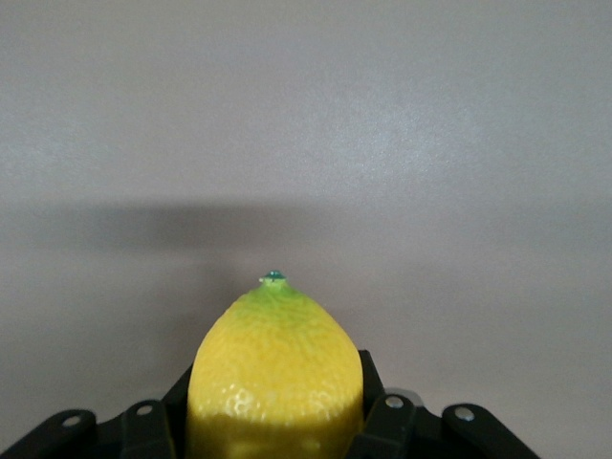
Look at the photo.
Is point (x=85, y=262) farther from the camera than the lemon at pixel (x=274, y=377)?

Yes.

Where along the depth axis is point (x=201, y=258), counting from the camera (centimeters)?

23.4 centimeters.

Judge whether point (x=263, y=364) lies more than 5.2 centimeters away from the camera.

Yes.

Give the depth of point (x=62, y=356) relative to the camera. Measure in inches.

9.5 inches.

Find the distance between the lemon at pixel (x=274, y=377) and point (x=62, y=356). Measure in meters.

0.209 meters.

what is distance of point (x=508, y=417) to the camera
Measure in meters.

0.254 meters.

